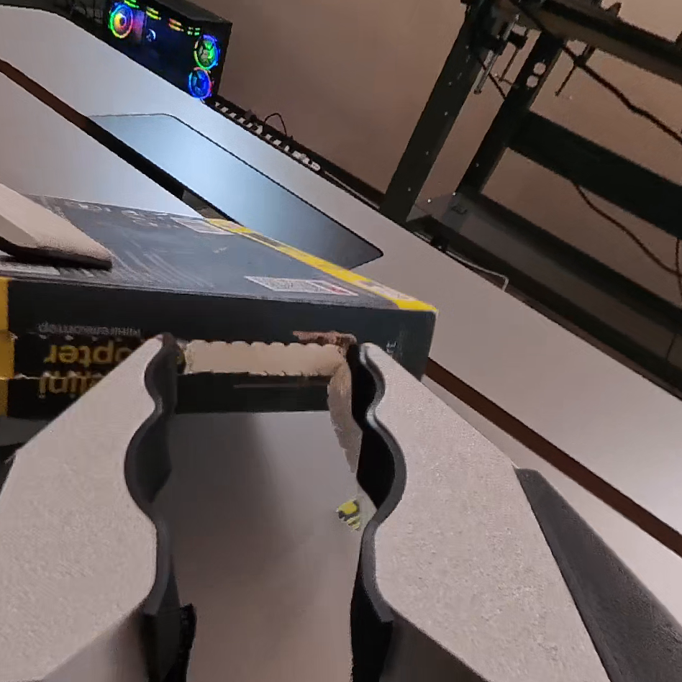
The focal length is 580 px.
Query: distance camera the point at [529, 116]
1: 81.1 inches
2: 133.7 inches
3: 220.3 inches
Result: 1
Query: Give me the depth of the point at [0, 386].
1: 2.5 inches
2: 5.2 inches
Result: 2
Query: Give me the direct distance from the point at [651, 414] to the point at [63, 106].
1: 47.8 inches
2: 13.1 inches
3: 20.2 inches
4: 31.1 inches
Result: 3
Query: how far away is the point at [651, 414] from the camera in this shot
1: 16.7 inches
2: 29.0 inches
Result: 1
